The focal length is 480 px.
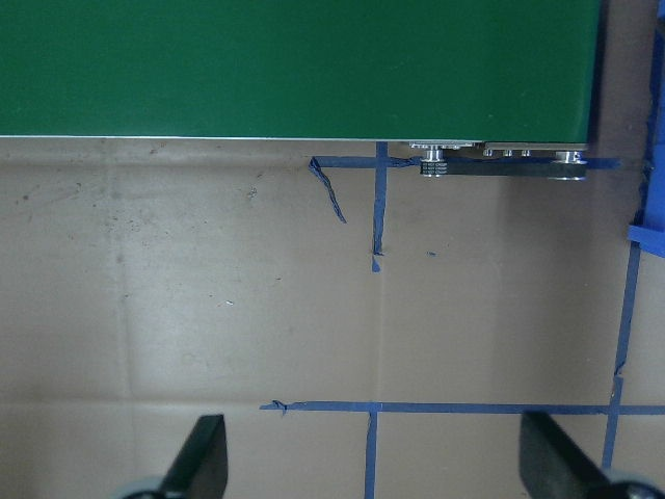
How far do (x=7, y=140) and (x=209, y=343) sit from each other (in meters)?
0.262

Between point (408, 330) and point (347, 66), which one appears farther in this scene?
point (408, 330)

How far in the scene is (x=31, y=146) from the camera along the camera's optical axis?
17.18 inches

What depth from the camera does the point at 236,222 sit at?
44.8 cm

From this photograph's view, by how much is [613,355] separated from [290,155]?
36.4 centimetres

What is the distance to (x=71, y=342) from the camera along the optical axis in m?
0.472

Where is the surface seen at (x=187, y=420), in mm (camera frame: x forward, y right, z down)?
(486, -153, 176)

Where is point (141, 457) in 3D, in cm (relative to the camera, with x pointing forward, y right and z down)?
(49.5, -20.4, 21.9)

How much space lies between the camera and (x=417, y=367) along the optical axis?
47.1 cm

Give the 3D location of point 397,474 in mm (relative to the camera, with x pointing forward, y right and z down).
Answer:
(493, 60, 234)

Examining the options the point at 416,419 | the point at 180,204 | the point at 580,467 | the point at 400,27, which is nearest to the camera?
the point at 580,467

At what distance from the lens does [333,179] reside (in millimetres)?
439

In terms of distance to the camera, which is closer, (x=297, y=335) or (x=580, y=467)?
(x=580, y=467)

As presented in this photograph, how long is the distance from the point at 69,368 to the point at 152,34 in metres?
0.331

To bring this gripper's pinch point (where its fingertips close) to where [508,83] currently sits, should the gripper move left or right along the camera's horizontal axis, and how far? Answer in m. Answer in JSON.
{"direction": "right", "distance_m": 0.115}

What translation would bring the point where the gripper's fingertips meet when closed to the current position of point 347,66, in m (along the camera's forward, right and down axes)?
(0.196, -0.004, -0.194)

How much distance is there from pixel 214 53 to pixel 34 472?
46.7cm

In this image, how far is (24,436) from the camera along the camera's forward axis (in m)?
0.493

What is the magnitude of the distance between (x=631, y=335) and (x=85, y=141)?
543 mm

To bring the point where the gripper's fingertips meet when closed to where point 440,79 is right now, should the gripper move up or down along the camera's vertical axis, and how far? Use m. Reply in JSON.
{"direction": "up", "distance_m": 0.184}

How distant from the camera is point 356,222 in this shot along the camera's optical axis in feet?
1.462

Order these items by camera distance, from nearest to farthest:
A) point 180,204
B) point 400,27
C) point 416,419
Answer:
point 400,27
point 180,204
point 416,419

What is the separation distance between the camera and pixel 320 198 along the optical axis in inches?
17.41

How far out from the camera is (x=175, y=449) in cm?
49.3

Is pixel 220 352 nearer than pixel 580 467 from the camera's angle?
No

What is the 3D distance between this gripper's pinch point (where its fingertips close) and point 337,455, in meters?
0.365

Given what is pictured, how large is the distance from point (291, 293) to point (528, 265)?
0.737ft
